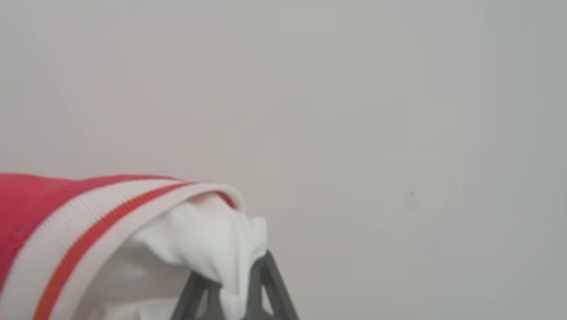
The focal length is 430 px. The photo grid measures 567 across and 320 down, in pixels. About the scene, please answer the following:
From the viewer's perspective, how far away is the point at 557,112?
35.7cm

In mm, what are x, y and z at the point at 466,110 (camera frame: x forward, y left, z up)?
(358, -141, 38)

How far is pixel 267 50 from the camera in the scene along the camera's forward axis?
35.7cm

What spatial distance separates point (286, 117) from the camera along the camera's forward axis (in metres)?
0.36

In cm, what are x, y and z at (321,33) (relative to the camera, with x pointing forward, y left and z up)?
(35.5, -2.9, 10.0)

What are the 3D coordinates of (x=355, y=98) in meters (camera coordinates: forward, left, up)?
(0.358, -0.056, 0.049)

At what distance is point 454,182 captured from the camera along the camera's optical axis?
0.36m

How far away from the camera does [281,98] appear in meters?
0.36

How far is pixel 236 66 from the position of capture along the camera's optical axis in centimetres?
35.9

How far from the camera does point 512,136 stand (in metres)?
0.36

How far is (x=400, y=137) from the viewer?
36.0 cm

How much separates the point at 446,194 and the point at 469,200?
18 mm

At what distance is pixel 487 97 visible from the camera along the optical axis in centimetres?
35.7
